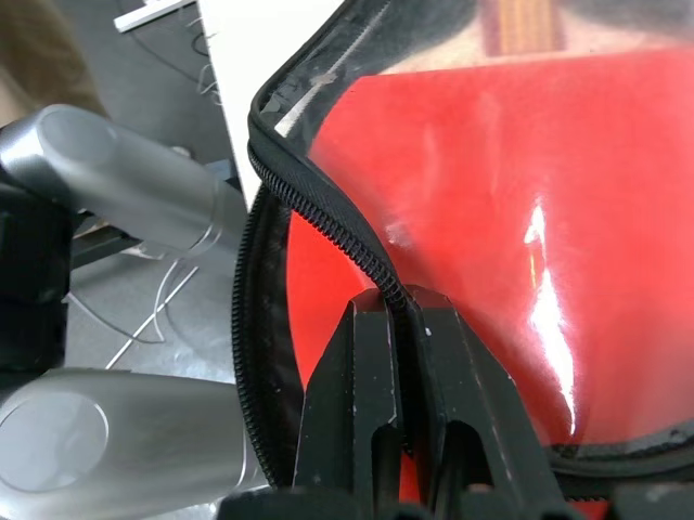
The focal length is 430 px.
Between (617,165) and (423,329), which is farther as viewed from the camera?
(617,165)

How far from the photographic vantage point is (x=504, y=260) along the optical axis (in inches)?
4.20

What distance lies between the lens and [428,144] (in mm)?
126

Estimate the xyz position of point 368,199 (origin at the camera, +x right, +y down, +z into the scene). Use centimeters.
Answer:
(0.7, -1.8, 12.1)

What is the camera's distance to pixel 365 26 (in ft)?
0.502

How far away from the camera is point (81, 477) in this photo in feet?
0.812

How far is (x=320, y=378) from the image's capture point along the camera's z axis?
2.65 inches

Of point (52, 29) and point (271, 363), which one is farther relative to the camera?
point (52, 29)

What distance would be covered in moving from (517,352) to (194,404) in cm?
28.6

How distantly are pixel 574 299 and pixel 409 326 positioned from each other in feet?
0.153

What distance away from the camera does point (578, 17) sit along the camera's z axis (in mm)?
137

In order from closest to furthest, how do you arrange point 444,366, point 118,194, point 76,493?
point 444,366 < point 76,493 < point 118,194

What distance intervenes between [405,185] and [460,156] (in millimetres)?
18

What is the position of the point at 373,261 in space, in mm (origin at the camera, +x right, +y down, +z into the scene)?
(7, 0, 90)

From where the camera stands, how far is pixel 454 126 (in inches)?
4.99

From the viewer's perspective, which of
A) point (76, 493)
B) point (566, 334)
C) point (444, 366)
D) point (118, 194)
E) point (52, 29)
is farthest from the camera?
point (52, 29)

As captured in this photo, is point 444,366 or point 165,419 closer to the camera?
point 444,366

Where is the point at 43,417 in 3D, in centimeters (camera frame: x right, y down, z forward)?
(-17.3, 9.1, 24.6)

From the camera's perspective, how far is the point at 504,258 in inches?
4.21

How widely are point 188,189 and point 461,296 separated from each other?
1.266 feet

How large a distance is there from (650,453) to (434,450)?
56 millimetres

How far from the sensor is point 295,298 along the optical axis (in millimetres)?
122
